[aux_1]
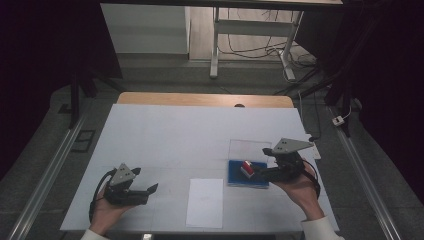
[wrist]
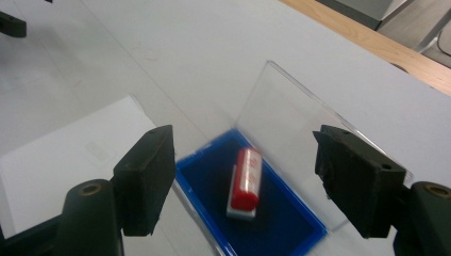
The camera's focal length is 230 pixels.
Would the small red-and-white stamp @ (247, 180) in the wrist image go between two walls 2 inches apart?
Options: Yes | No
Yes
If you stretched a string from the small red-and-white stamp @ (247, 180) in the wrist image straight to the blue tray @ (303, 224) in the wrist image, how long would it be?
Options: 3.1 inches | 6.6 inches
3.1 inches
